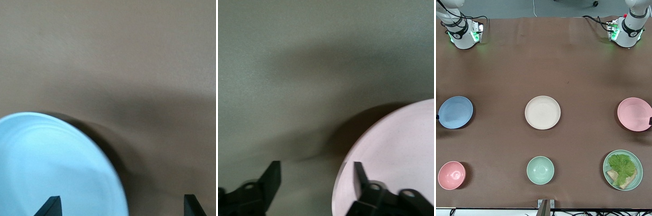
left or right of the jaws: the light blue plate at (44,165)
Should be left.
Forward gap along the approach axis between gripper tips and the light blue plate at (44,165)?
7.8 centimetres or so.
